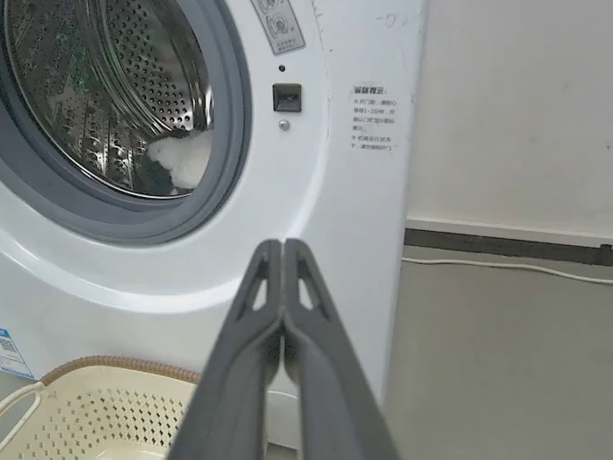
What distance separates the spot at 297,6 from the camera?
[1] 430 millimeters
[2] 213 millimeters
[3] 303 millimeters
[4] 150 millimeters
3

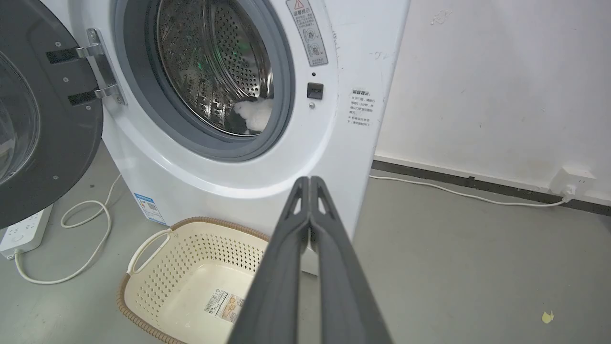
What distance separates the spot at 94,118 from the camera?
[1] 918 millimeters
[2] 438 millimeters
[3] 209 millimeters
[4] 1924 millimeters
2

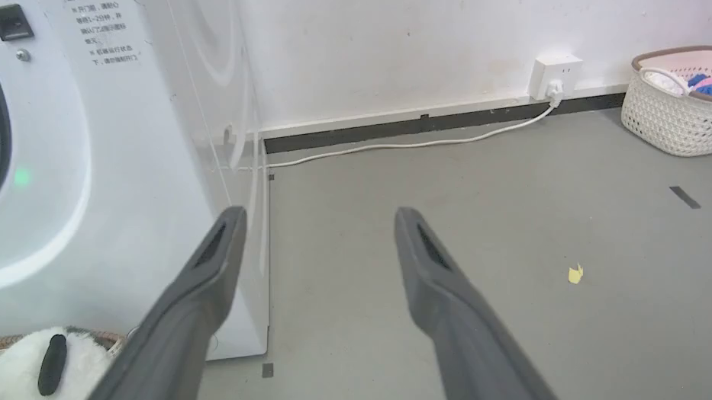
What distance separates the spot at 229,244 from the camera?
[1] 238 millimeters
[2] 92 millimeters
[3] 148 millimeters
2

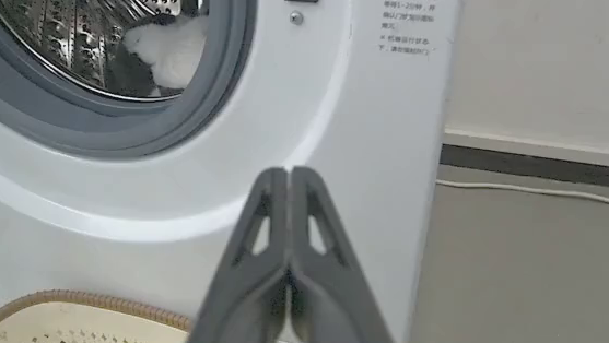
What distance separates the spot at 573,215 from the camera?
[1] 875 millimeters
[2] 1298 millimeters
1

